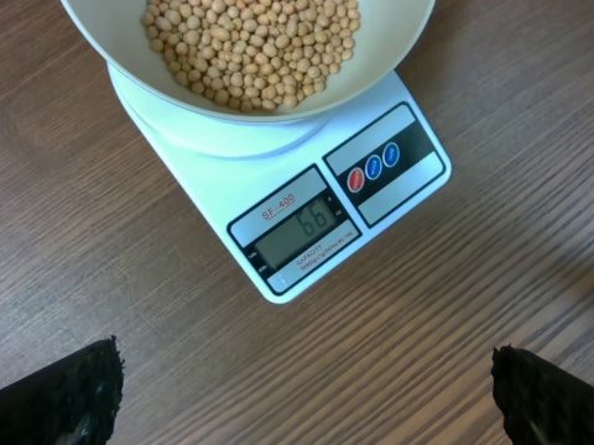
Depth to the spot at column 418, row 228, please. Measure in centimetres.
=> 27.5 centimetres
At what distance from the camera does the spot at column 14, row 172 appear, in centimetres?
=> 25.4 centimetres
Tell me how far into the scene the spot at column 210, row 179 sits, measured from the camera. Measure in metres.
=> 0.241 metres
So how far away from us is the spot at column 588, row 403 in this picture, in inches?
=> 2.6 inches
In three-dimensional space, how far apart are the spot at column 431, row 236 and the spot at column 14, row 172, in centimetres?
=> 27.2 centimetres
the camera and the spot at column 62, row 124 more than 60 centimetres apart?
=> no
